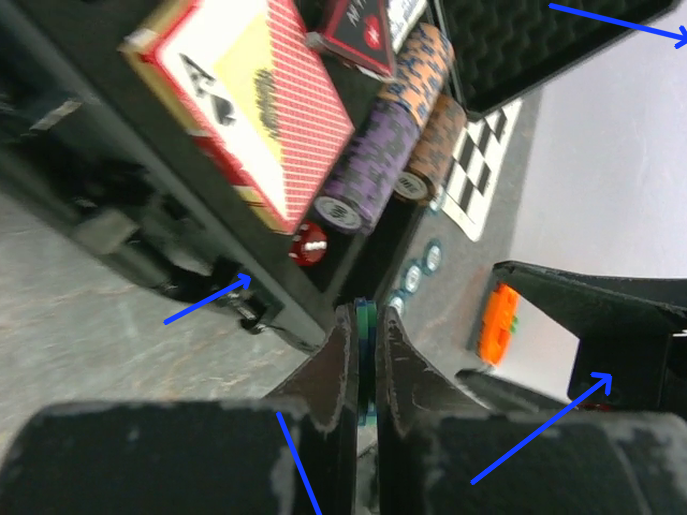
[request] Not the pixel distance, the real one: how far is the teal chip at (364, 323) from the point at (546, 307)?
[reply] 6.1 in.
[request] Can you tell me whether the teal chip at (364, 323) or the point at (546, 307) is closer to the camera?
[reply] The teal chip at (364, 323).
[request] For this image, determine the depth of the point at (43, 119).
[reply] 5.0 in.
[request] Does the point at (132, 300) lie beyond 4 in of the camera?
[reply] Yes.
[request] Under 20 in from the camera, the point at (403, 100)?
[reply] Yes.
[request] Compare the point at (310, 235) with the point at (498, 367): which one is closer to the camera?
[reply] The point at (310, 235).
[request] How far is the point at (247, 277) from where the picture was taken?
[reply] 7.8 in.
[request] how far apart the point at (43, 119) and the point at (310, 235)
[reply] 5.0 in.
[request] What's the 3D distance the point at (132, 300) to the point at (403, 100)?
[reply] 6.8 in.
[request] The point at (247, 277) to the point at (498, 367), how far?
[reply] 28.1 in.
